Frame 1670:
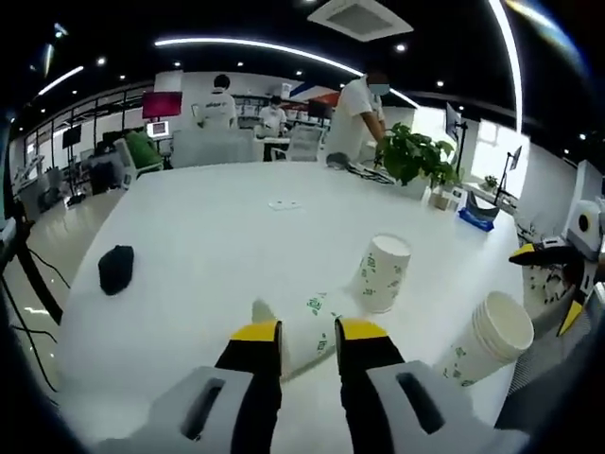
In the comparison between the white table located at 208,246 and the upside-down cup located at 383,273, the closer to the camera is the upside-down cup.
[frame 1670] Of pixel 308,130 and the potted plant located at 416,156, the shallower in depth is the potted plant located at 416,156.
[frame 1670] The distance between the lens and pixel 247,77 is 403.6cm.
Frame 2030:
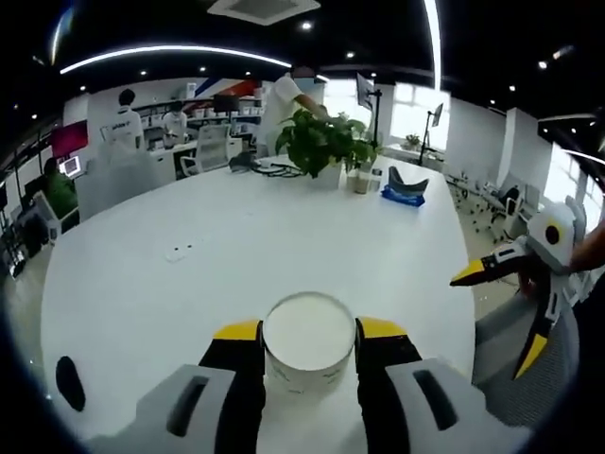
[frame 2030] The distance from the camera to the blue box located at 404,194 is 69.8cm.
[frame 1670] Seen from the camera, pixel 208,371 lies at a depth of 5.1cm.
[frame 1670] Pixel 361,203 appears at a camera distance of 59.8cm.
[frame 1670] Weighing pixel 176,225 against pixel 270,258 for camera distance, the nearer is pixel 270,258.
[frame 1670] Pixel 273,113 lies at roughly 369.6cm from the camera.
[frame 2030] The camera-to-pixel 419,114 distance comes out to 414.4cm.
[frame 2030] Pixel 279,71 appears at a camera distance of 479.1cm.
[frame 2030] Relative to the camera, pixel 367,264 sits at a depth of 39.4cm.
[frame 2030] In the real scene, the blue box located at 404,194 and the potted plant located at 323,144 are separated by 35.7cm, point to point.
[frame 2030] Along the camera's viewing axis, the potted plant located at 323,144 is 63.3cm out.
